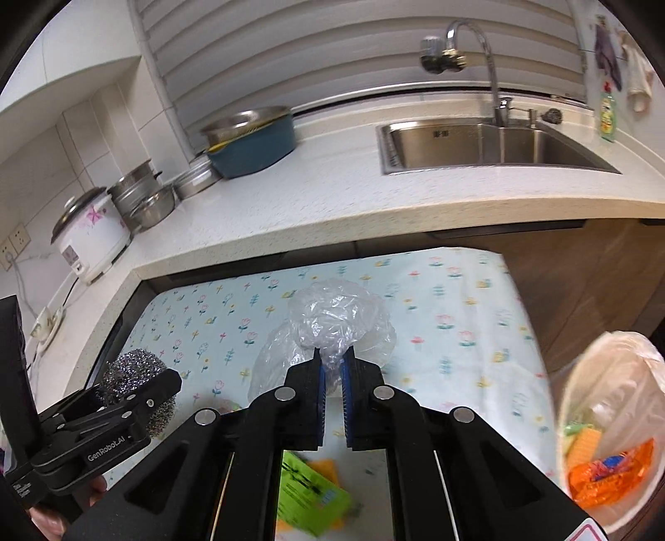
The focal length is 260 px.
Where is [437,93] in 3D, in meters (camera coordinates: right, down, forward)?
(0.333, -0.601, 0.624)

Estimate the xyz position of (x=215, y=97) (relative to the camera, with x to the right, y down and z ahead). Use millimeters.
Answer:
(-441, -677, 706)

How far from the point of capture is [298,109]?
740 mm

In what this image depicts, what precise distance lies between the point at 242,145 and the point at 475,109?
28.56 inches

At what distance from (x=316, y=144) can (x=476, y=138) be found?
1.611 feet

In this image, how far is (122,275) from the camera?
0.462 meters

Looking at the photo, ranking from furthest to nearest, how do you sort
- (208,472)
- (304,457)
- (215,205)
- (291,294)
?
(215,205) > (291,294) > (304,457) > (208,472)

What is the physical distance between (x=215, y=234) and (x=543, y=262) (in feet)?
1.936

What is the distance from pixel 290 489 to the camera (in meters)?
0.147

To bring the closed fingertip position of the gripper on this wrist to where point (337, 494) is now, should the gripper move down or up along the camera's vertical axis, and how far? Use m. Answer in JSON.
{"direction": "down", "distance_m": 0.113}

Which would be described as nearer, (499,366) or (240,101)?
(499,366)

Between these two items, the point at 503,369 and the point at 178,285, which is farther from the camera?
the point at 178,285

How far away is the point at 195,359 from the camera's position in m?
0.317

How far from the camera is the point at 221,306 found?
38.3 cm

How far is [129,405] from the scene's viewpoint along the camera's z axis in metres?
0.104

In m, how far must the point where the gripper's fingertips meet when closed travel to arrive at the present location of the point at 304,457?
0.141

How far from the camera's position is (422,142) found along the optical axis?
2.173 ft

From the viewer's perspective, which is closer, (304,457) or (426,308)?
(304,457)

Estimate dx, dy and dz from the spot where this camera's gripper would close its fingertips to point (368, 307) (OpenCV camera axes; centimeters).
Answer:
(1.8, -2.1, 1.5)

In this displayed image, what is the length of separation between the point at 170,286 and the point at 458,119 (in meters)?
0.918

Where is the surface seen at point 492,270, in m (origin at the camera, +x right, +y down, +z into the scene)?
(0.199, -0.012, 0.281)

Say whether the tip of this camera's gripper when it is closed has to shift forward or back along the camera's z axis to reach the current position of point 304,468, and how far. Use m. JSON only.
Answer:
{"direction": "forward", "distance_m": 0.029}

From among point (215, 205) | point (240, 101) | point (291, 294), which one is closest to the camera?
point (291, 294)

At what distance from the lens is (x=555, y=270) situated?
356 millimetres

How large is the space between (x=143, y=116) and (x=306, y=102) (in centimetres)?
71.5

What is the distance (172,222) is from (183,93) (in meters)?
0.602

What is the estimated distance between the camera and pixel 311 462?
187 mm
